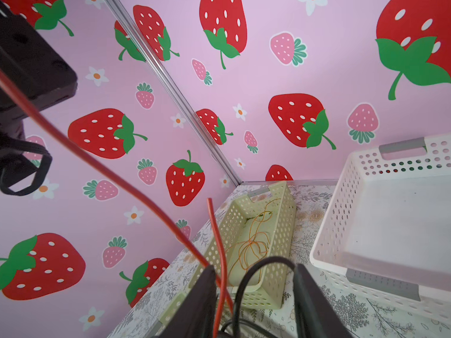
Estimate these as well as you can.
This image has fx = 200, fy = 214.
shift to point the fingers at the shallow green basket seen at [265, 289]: right by 0.020 m, down by 0.252 m
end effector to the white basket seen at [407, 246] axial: 0.174 m
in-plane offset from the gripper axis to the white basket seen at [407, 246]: right by 0.259 m, down by 0.181 m
